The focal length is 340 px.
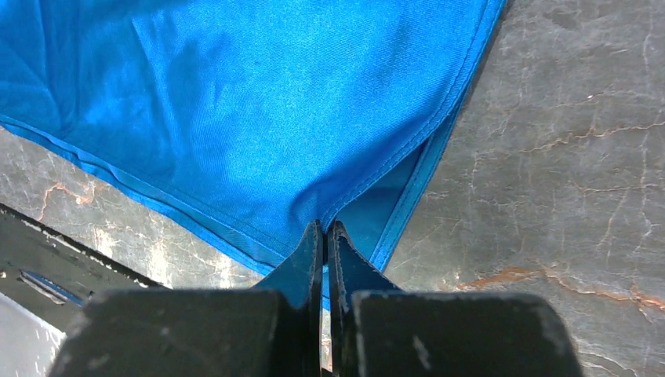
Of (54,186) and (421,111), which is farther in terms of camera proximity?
(54,186)

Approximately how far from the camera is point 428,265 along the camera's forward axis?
171 mm

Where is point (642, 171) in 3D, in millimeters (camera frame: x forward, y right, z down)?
(126, 117, -7)

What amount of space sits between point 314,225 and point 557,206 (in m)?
0.102

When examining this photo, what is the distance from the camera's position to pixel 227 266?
0.755 feet

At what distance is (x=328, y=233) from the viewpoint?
0.128 metres

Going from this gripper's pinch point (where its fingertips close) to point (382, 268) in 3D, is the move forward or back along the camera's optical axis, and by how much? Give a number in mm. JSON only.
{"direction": "forward", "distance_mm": 30}

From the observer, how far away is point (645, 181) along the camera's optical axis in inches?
5.00

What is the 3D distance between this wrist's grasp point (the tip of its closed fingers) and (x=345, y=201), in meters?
0.026

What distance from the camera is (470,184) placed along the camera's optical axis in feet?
0.501

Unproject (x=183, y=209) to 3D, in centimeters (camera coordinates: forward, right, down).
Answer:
(22.6, -9.8, 1.3)

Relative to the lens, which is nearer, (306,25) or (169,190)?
(306,25)

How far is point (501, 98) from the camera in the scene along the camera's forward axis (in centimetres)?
13.8

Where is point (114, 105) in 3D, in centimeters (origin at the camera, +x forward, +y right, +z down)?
(23.2, -14.9, -5.8)

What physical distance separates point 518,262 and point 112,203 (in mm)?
280

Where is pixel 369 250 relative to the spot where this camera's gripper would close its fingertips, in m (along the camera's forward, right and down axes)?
(0.028, 0.022, 0.015)

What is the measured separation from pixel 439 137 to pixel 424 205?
0.033 metres

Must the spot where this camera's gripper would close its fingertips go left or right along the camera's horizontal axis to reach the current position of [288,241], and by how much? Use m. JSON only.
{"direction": "left", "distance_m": 0.024}

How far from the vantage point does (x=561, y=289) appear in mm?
149

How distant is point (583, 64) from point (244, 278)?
0.211m

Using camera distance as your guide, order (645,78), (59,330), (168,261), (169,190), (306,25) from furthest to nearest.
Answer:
(59,330) → (168,261) → (169,190) → (306,25) → (645,78)

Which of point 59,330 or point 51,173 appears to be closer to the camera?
point 51,173

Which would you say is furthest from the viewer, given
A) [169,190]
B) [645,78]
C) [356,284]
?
[169,190]

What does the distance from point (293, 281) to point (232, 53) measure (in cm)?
14.6

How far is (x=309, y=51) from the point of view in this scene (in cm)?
16.5

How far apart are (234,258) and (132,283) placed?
12.6cm

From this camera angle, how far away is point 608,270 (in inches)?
5.50
